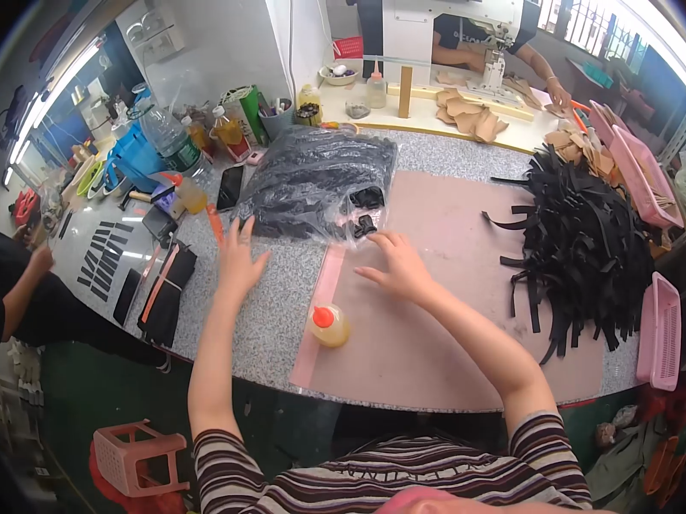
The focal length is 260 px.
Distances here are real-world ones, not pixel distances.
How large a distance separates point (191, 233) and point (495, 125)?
3.046ft

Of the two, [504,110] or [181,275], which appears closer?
[181,275]

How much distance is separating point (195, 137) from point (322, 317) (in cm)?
65.6

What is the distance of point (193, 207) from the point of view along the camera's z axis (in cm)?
63.2

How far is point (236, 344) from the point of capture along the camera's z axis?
473 mm

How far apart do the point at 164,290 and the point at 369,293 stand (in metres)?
0.450

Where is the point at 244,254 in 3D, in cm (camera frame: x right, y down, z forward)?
(-18.1, -0.5, 45.8)

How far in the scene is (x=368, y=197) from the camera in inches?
22.43

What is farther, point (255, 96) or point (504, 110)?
point (504, 110)

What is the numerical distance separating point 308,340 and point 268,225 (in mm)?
256

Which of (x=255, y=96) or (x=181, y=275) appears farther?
(x=255, y=96)

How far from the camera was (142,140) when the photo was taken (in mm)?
547

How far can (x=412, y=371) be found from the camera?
0.424m

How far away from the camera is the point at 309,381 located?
43.1 cm

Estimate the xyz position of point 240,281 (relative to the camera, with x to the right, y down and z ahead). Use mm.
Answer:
(-179, 43, 436)

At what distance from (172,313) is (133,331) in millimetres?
182

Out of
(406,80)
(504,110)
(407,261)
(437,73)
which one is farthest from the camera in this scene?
(437,73)

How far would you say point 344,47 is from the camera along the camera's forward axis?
1.135 m

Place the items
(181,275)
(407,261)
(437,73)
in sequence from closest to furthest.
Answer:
(407,261) → (181,275) → (437,73)

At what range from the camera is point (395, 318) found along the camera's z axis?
0.466m

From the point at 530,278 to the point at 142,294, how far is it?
0.959 metres

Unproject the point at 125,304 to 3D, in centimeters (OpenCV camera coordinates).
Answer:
(-62.1, 13.1, 54.9)

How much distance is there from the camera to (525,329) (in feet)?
1.395
